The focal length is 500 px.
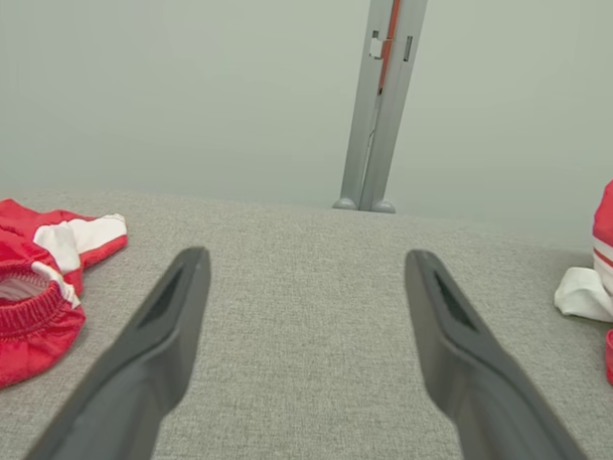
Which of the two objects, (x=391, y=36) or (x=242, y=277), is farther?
(x=391, y=36)

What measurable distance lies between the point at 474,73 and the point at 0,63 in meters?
0.684

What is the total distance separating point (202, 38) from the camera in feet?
2.257

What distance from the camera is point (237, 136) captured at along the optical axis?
2.477 feet

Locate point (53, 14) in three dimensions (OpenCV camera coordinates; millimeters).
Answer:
(-344, -294, 657)

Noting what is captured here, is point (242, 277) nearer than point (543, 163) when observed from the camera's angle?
Yes

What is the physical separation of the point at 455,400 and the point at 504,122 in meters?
0.775

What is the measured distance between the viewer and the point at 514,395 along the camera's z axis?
0.071 m

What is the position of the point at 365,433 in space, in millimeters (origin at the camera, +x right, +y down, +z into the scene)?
(29, 99, 239)

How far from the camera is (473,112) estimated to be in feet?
2.508

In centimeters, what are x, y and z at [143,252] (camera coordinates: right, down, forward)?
(-12.0, 1.6, 35.9)

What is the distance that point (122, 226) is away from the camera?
37.2 centimetres

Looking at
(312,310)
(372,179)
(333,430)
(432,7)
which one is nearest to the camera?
(333,430)

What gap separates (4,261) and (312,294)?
19.1 centimetres

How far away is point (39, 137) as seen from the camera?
0.731m

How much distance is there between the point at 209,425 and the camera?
233 mm

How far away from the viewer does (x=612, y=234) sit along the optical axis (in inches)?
13.14

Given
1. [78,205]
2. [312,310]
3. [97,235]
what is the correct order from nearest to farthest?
[312,310] → [97,235] → [78,205]

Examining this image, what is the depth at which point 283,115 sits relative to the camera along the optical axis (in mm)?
745

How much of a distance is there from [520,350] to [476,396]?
261 mm

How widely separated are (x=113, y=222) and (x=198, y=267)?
30.6 cm

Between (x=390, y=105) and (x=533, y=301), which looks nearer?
(x=533, y=301)

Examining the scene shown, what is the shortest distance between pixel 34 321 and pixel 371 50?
603 mm
